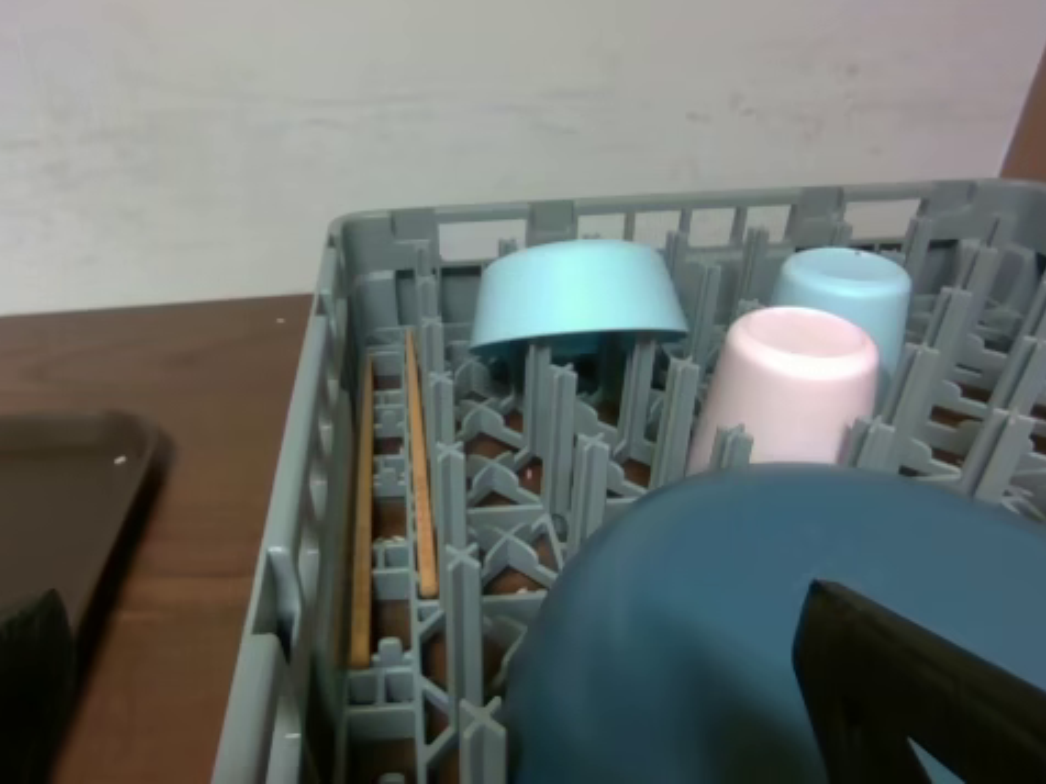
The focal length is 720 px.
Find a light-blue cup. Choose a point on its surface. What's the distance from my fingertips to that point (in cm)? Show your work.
Where the fingertips would meet: pixel (431, 647), depth ≈ 9.5 cm
Light-blue cup: pixel (847, 282), depth ≈ 32.8 cm
Forward = object depth - fingertip depth = 32.8 - 9.5 = 23.3 cm
Right of the fingertips ≈ 19.2 cm
Down from the fingertips ≈ -8.3 cm
Straight-line distance = √(forward² + right² + down²) = √(23.3² + 19.2² + (-8.3)²) = 31.3 cm
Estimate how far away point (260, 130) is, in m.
0.541
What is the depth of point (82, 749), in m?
0.260
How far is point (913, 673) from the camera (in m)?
0.071
